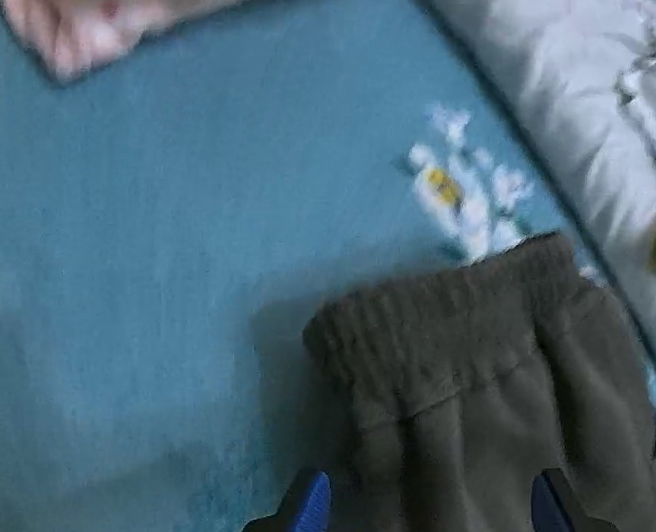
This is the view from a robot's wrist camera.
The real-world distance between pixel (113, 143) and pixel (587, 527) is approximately 21.4 cm.
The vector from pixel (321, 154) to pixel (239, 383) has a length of 11.5 cm.
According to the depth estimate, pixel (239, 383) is 18.0 cm from the camera.
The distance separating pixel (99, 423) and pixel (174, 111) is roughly 13.6 cm.
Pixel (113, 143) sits 18.7 cm from the camera.
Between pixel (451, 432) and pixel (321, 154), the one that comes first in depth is pixel (451, 432).
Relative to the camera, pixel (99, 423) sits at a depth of 15.4 cm.
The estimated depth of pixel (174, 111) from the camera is 20.2 cm.
